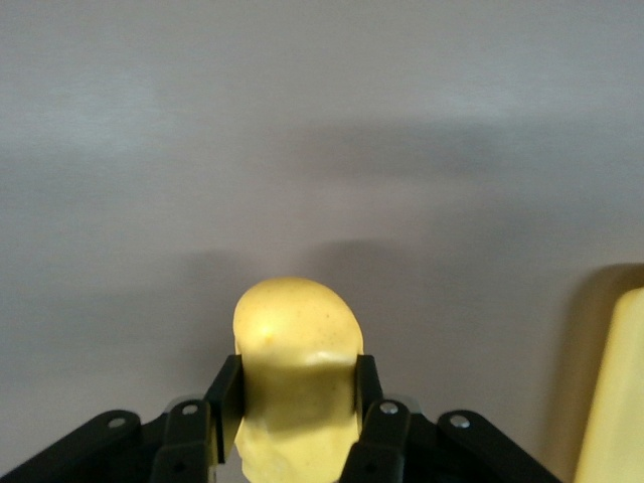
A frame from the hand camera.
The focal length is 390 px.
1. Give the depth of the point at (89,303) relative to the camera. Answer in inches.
~8.9 inches
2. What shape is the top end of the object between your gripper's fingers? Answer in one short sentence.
Its top end is smoothly rounded, like a dome.
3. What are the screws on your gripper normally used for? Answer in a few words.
Fastening parts together.
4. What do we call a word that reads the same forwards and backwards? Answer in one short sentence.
A word that reads the same both ways is called a palindrome.
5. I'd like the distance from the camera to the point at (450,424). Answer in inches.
~4.2 inches
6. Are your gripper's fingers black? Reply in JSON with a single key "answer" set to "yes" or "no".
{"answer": "yes"}
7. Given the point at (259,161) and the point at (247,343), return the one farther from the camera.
The point at (259,161)
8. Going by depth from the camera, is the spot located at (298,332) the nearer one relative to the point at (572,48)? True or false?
True
